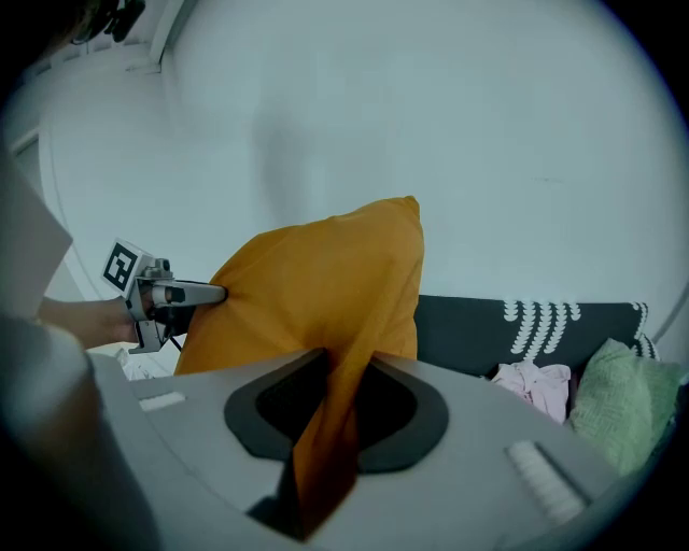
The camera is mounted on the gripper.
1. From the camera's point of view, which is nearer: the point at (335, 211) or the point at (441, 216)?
the point at (441, 216)
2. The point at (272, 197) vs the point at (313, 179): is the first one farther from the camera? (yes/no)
yes
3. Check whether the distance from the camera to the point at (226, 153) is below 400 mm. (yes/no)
no
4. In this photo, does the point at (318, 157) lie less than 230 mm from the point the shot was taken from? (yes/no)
no
